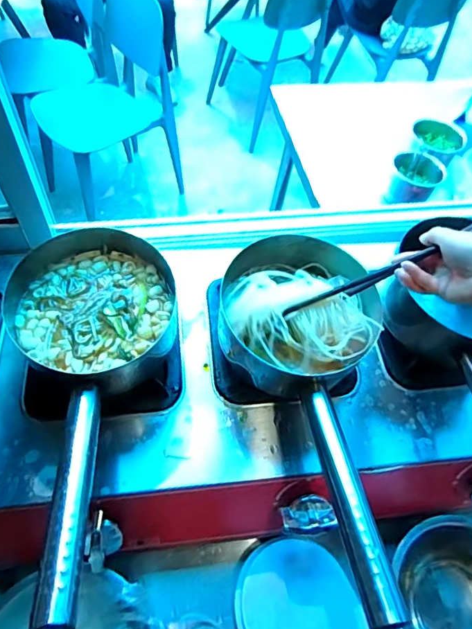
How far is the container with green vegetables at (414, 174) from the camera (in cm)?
97.8
